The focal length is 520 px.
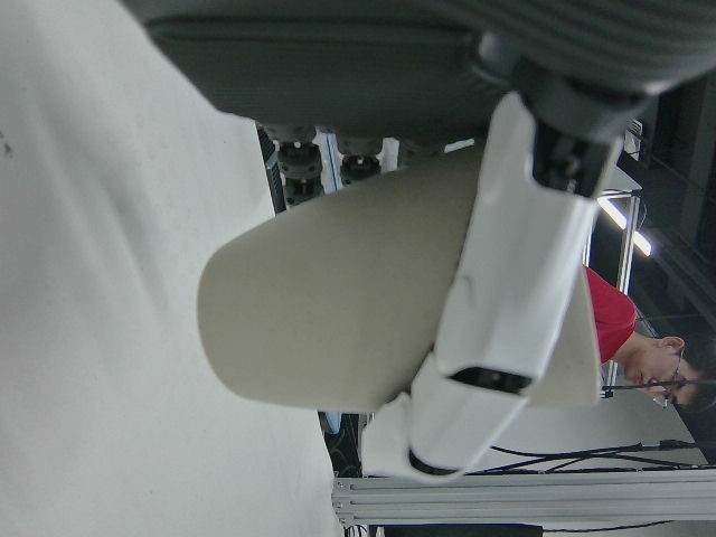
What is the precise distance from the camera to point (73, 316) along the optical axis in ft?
0.750

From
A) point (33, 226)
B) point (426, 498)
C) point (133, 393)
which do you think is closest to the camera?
point (33, 226)

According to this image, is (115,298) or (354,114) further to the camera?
(115,298)

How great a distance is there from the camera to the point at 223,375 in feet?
0.439

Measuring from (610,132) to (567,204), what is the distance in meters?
0.011

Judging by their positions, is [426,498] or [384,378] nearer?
[384,378]

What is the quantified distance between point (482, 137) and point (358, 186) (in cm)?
3.4

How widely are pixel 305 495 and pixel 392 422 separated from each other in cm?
53.1

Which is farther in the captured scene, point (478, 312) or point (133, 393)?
point (133, 393)

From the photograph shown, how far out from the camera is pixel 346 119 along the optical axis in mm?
95

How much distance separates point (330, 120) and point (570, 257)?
0.049 m

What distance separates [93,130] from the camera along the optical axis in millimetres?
252

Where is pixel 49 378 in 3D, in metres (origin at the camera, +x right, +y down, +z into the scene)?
(-0.127, 0.046, 0.211)

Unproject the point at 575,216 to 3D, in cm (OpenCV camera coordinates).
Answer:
(3.1, -0.7, 7.4)

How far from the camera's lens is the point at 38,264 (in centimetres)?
21.1

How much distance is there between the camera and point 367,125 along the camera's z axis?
0.097m

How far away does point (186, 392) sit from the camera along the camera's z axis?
0.326m

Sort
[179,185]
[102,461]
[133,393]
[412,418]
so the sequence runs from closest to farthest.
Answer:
1. [412,418]
2. [102,461]
3. [133,393]
4. [179,185]

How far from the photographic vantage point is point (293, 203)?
176 millimetres

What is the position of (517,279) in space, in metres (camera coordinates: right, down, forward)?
(0.024, 0.002, 0.079)

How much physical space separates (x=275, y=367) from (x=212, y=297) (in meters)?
0.025

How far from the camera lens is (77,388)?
22.8cm

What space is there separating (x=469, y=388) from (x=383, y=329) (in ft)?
0.089
